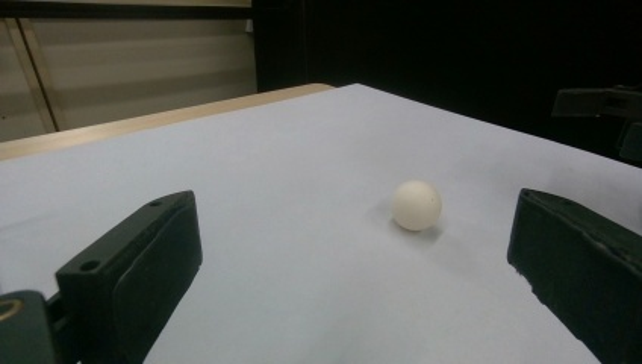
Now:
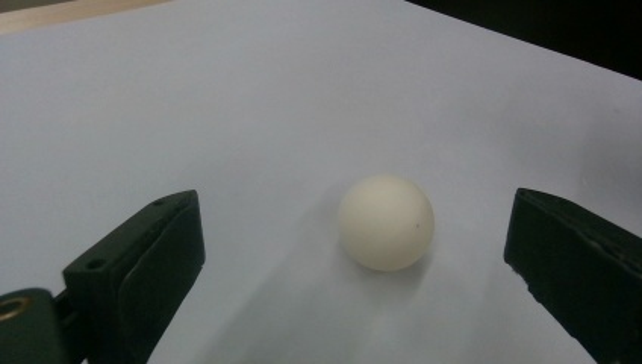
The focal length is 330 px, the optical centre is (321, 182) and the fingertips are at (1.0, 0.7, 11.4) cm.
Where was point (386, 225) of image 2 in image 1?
[415, 199]
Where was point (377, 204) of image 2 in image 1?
[410, 190]
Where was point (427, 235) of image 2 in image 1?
[438, 207]
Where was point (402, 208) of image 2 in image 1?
[423, 191]
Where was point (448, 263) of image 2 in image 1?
[454, 234]
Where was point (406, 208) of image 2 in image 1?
[426, 191]
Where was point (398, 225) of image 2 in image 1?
[421, 199]
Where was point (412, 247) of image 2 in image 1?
[429, 214]
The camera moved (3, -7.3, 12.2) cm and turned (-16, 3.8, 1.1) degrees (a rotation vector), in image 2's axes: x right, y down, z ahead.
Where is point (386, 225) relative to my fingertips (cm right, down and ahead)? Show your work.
Match in image 1: (415, 199)
Lens distortion: small
Without the rotation = (415, 199) rotated by (16, -3.8, -1.1) degrees = (393, 104)
Parallax in y = 104 - 225 = -121 px
Pixels from centre = 104 - 182 = -78 px
Depth = (focal length · move down - pixels from centre · move ahead) / parallax = (330 · (-7.3) - (-78) · 12.2) / (-121) = (-2409 - (-951.6)) / (-121) = -1457.4 / (-121) = 12.0 cm
Right of the camera = (x - centre x) · depth / focal length = (386 - 321) · 12.0 / 330 = 2.4 cm
Down from the camera = (y - centre y) · depth / focal length = (225 - 182) · 12.0 / 330 = 1.6 cm
From the fingertips = (right, down, depth) - fingertips = (2.4, 1.6, 12.0) - (1.0, 0.7, 11.4) = (1.4, 0.9, 0.6) cm
Is that point where the fingertips would close? maybe
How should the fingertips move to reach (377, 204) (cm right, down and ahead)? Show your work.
Match in image 1: (410, 190)
Lens distortion: small
Without the rotation = (410, 190) rotated by (16, -3.8, -1.1) degrees = (389, 95)
Parallax in y = 95 - 204 = -109 px
Pixels from centre = 95 - 182 = -87 px
Depth = (focal length · move down - pixels from centre · move ahead) / parallax = (330 · (-7.3) - (-87) · 12.2) / (-109) = (-2409 - (-1061.4)) / (-109) = -1347.6 / (-109) = 12.4 cm
Right of the camera = (x - centre x) · depth / focal length = (377 - 321) · 12.4 / 330 = 2.1 cm
Down from the camera = (y - centre y) · depth / focal length = (204 - 182) · 12.4 / 330 = 0.8 cm
From the fingertips = (right, down, depth) - fingertips = (2.1, 0.8, 12.4) - (1.0, 0.7, 11.4) = (1.1, 0.1, 1.0) cm
Is that point where the fingertips would close? maybe
